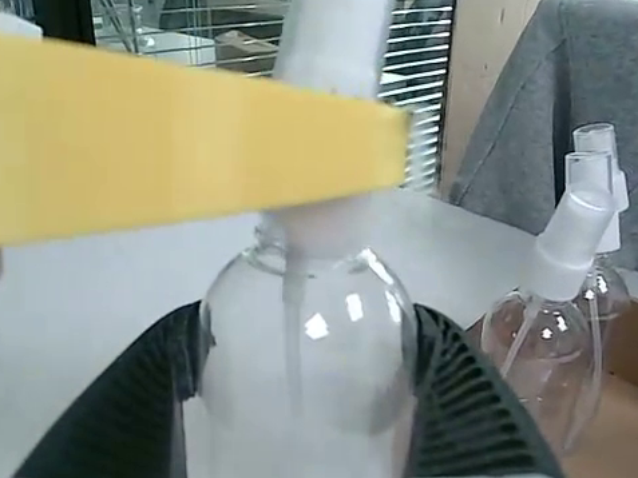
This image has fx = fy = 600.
farther object (the spot at 314,314 | the spot at 98,261): spot at 98,261
which farther the spot at 107,7 or the spot at 14,274: spot at 107,7
the spot at 63,315 camera distance (mm): 390
viewer distance to the spot at 516,83 (mm): 512
sensor-to-spot at 557,35 distance (mm): 477
direct distance the spot at 98,261–the spot at 63,315 (mm): 72
